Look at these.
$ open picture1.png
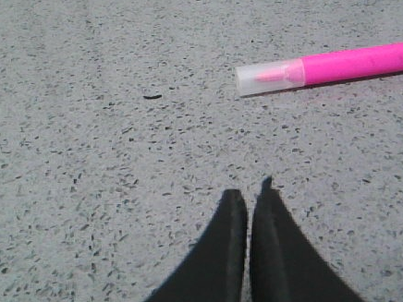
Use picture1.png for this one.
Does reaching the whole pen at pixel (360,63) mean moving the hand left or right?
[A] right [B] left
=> A
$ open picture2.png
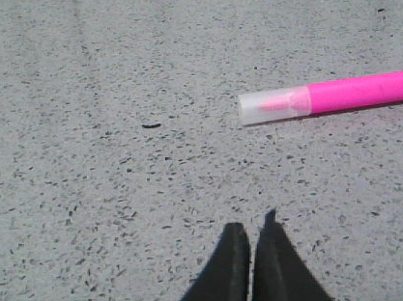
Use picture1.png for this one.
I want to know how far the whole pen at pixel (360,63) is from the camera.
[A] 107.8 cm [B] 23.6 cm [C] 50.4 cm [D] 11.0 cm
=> B
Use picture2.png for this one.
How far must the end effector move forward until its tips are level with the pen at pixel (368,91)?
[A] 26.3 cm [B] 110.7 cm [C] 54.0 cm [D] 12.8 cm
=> D
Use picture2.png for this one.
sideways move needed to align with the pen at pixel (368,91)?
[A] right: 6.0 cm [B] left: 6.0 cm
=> A
